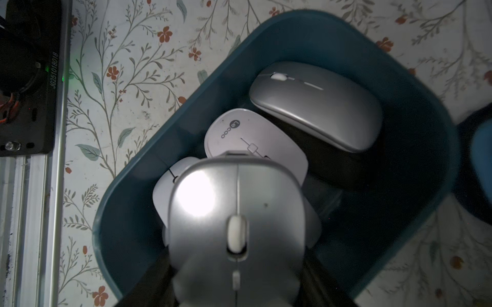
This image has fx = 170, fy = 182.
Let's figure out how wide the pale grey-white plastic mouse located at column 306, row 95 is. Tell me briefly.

5.5 centimetres or so.

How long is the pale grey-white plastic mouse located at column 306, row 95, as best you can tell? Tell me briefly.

Roughly 10.7 centimetres.

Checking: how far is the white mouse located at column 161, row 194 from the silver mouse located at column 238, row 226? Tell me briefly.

Straight line: 11.2 centimetres.

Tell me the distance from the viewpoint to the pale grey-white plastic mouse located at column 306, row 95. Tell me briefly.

About 13.7 centimetres.

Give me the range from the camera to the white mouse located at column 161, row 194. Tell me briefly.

That's 15.4 centimetres.

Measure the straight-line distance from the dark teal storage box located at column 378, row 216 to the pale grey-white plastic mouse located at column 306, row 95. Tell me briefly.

The distance is about 9.9 centimetres.

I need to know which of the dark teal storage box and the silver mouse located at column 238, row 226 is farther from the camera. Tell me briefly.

The dark teal storage box is further away.

